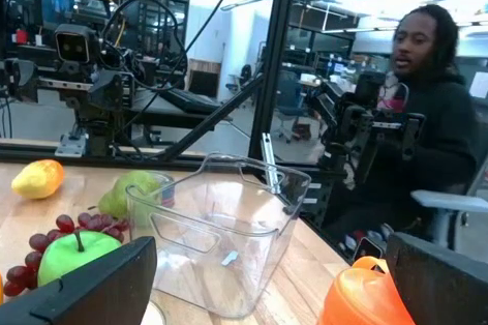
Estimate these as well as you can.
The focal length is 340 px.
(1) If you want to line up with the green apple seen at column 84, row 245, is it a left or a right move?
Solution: Left
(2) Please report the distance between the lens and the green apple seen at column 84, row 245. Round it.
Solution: 30 cm
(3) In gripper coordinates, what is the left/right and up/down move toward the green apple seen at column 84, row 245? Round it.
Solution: 15 cm left, then 10 cm down
